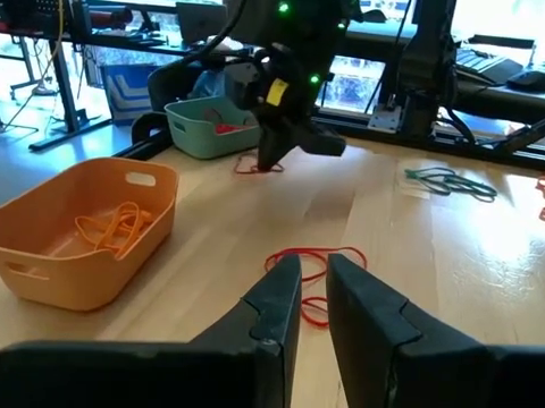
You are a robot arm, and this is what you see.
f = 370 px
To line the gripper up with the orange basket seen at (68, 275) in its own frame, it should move 15 cm left and 7 cm down.
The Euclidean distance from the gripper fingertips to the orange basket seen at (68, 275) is 20 cm.
